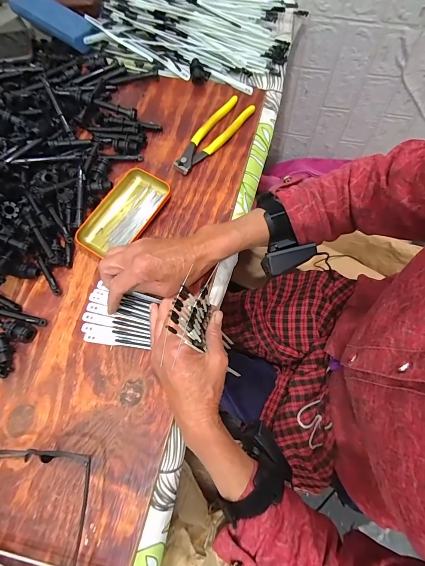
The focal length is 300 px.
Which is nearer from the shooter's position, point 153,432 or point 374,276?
point 153,432

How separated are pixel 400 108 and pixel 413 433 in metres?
0.856

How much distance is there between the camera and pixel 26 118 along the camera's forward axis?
0.474m

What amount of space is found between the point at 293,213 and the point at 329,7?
55.5 cm

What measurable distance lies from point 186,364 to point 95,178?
1.048ft

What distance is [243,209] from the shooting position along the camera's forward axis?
457 millimetres

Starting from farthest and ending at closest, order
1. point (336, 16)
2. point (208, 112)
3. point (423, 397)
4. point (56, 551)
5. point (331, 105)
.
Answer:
point (331, 105), point (336, 16), point (208, 112), point (56, 551), point (423, 397)

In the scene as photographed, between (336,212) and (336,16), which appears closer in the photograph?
(336,212)

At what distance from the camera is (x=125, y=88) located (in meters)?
0.534

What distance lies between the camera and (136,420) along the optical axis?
351mm

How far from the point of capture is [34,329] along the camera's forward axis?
0.383m

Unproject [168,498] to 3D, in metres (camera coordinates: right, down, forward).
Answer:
(-0.051, 0.248, 0.341)

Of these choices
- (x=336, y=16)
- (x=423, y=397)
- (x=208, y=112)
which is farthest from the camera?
(x=336, y=16)

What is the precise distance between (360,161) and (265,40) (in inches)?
13.55

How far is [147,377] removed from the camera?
366 mm

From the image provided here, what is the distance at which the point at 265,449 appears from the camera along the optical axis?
348 mm

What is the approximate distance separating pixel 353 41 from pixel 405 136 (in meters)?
0.328

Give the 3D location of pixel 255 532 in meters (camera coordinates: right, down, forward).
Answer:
(0.041, 0.240, 0.285)

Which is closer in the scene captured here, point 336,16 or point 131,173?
point 131,173

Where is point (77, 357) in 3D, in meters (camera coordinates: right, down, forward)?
(-0.173, 0.096, 0.380)

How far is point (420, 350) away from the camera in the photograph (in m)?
0.229

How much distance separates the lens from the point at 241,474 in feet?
0.974

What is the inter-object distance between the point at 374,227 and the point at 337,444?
0.325 m
